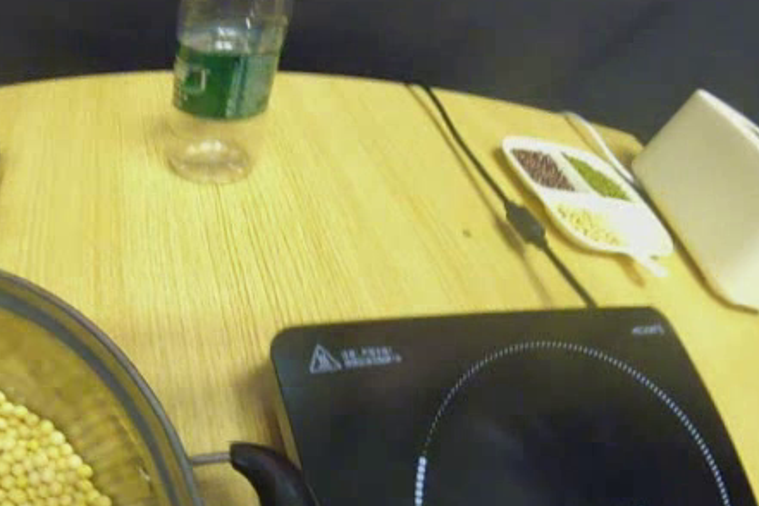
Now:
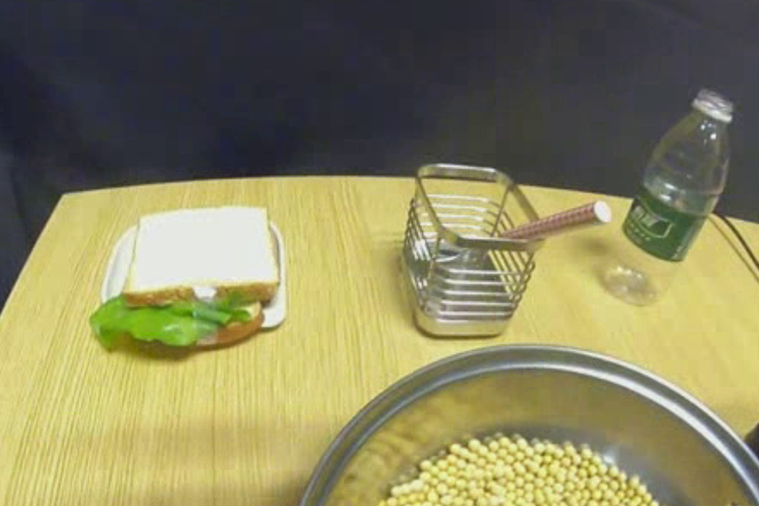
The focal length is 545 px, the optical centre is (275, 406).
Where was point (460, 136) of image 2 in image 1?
[50, 32]
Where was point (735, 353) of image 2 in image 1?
[366, 236]
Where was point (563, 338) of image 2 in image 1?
[55, 238]
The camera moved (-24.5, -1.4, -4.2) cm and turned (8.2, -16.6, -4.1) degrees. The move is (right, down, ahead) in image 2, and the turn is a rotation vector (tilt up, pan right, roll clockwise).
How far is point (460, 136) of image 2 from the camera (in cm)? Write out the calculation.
In image 1: (50, 32)
Lens distortion: too large to triangulate
Depth ≈ 46.6 cm
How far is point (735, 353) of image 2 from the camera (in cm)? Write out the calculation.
In image 1: (366, 236)
Lens distortion: too large to triangulate
Depth ≈ 34.6 cm
